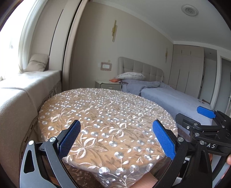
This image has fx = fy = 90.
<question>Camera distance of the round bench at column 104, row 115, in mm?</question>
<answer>About 385 mm.</answer>
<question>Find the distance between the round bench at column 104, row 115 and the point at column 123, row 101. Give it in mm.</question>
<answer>It's about 240 mm.</answer>
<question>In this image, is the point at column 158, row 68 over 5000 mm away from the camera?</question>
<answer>no</answer>
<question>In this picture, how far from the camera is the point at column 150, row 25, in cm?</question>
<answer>It's about 208.5 cm away.</answer>
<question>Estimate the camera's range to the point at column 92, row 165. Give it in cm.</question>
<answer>That's 15.2 cm.</answer>
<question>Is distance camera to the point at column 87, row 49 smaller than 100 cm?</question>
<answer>no</answer>
